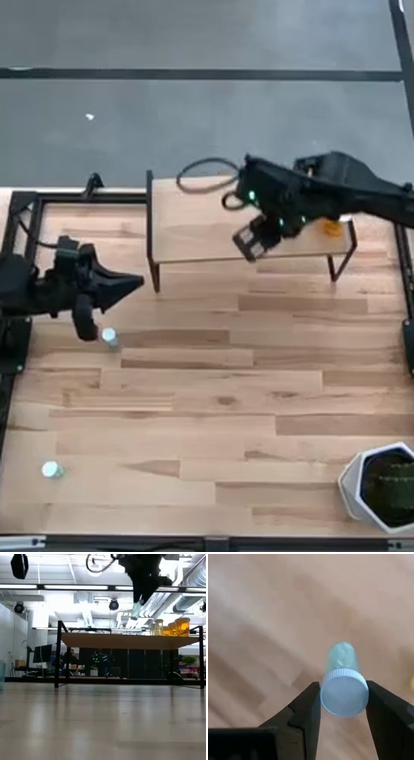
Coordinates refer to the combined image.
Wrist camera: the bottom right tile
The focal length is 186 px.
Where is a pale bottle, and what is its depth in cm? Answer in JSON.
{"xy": [341, 683], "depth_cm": 9.5}
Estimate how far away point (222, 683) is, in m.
0.339
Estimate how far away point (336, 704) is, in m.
0.097
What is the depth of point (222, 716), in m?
0.336
